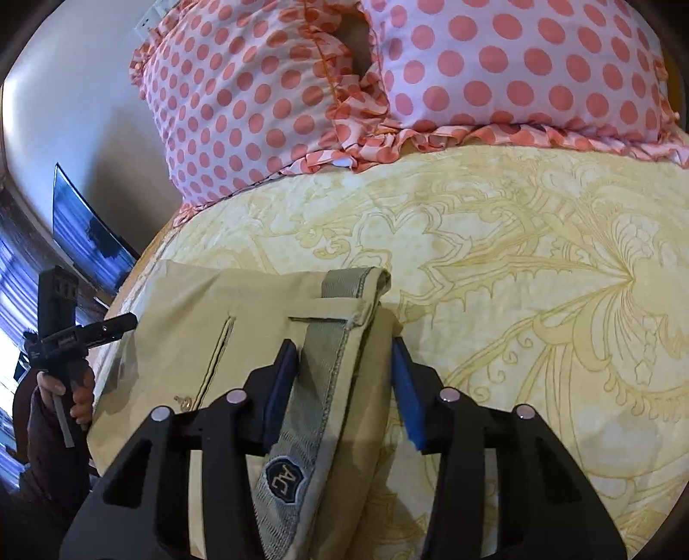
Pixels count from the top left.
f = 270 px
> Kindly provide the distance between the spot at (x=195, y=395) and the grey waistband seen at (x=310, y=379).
3.6 inches
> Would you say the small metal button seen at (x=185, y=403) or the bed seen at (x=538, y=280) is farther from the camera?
the small metal button
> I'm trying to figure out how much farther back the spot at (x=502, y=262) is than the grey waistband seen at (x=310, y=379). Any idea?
0.8 inches
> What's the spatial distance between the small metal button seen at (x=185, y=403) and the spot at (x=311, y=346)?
4.2 inches
